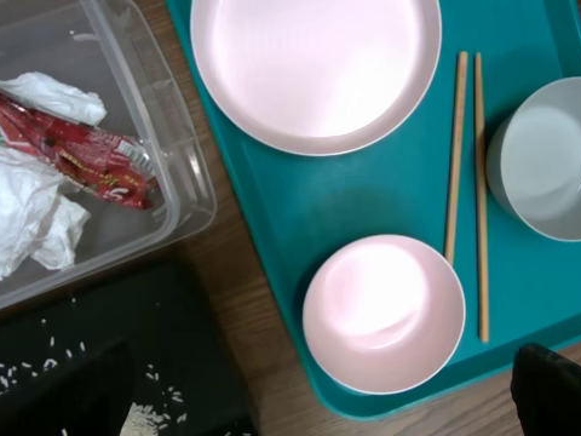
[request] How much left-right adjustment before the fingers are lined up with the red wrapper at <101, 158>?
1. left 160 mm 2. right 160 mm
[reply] 1
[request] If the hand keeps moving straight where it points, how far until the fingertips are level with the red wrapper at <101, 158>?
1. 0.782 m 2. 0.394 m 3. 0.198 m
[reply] 3
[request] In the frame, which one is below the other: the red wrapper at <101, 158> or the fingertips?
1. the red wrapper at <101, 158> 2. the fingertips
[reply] 2
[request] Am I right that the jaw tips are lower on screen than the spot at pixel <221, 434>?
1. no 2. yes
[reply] 1
